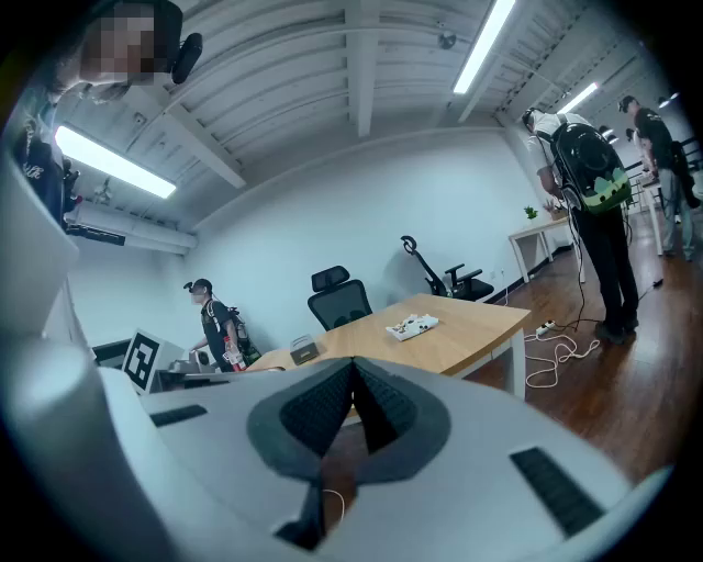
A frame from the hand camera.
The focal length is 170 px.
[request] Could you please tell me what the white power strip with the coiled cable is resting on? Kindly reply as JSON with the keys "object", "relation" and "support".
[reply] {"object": "white power strip", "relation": "on", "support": "floor"}
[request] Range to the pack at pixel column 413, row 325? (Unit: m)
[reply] 0.53
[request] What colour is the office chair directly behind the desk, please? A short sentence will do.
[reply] The office chair is black.
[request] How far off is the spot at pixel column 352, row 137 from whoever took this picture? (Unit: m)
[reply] 1.82
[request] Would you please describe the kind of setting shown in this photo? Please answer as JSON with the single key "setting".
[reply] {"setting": "indoor office-like room or workspace"}
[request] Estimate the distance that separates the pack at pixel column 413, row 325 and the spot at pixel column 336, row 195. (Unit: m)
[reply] 1.86
